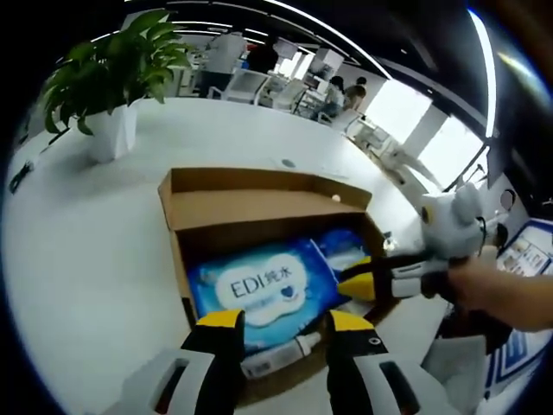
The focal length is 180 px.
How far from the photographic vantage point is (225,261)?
19.9 centimetres

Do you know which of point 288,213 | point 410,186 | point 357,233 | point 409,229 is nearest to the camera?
point 288,213

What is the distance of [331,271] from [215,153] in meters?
0.364

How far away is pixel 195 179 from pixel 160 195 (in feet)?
0.506

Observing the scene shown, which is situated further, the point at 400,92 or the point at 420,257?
the point at 400,92

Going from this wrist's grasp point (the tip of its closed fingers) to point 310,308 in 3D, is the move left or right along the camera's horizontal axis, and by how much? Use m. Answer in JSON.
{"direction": "right", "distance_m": 0.032}

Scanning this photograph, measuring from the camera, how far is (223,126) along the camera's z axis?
50.4 cm

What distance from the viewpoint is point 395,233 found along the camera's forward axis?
50.0 centimetres

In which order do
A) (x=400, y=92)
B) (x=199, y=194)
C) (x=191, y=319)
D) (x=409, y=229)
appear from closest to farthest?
(x=191, y=319)
(x=199, y=194)
(x=409, y=229)
(x=400, y=92)

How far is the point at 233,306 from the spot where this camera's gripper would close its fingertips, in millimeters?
76

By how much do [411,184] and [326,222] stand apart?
2370mm

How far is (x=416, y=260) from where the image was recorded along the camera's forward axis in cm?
18.4

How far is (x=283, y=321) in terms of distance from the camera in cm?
18.0

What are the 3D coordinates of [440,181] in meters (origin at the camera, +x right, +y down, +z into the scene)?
(3.702, -1.060, 3.124)

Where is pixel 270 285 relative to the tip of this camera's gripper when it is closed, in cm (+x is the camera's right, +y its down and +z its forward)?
(-1.5, 1.8, 7.5)

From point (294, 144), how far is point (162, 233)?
0.523 meters

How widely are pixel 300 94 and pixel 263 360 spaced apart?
279.9 centimetres

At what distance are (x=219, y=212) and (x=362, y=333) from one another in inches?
7.05

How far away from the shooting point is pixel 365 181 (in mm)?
653

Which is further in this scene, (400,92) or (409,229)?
(400,92)

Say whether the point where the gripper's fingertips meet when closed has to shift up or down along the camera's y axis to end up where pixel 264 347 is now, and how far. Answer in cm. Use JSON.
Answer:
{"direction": "down", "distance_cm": 7.3}

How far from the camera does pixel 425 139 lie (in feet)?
10.526

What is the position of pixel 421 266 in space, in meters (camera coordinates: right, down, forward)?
(0.142, 0.043, 0.150)

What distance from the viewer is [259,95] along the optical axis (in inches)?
70.03

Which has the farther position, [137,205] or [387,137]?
[387,137]

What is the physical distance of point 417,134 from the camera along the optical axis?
3335mm

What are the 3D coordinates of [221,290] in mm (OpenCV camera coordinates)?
(-69, 70, 177)
